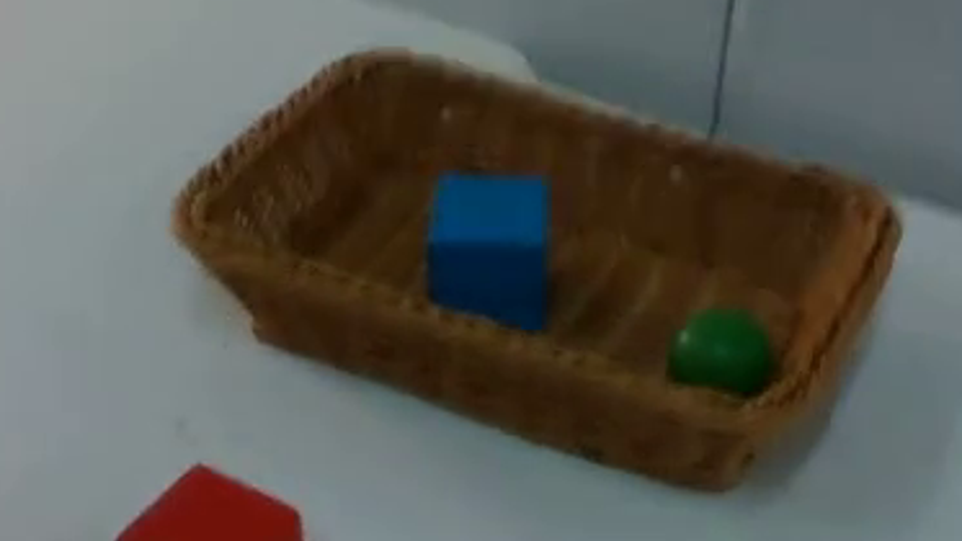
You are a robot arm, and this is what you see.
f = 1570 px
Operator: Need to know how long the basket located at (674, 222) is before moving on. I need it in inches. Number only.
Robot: 11.9
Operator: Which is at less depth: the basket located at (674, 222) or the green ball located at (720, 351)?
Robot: green ball
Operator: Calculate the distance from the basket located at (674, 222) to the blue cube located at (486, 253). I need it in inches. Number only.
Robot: 4.8
